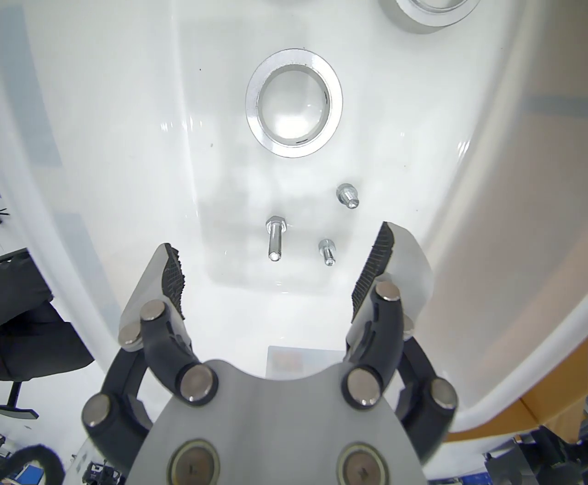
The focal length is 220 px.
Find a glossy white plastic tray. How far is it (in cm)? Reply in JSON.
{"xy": [138, 138], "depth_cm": 13.4}
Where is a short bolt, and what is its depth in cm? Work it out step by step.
Location: (326, 251)
Edges: (325, 239), (330, 266)
Size in pixels = √((330 − 325)² + (266 − 239)²) = 27 px
True size ≈ 2.1 cm
Depth = focal length × true size ÷ size in pixels = 220 × 2.1 ÷ 27 = 17.1 cm
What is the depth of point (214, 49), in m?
0.11
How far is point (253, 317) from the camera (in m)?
0.22
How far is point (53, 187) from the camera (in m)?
0.15
